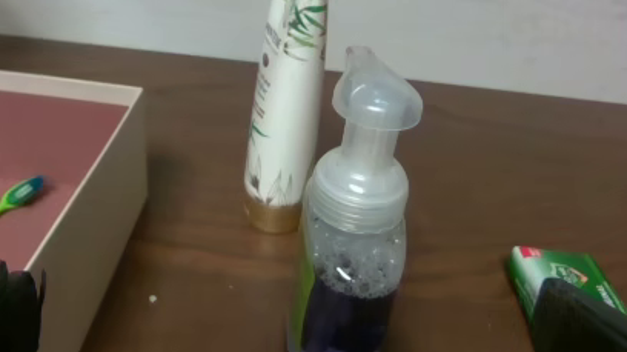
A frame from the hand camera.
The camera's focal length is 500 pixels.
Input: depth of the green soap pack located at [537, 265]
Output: I'd estimate 32.0 cm.
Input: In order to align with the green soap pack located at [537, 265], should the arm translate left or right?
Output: right
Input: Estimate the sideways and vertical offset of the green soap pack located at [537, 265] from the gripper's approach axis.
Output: Shift 16.2 cm right and 13.9 cm down.
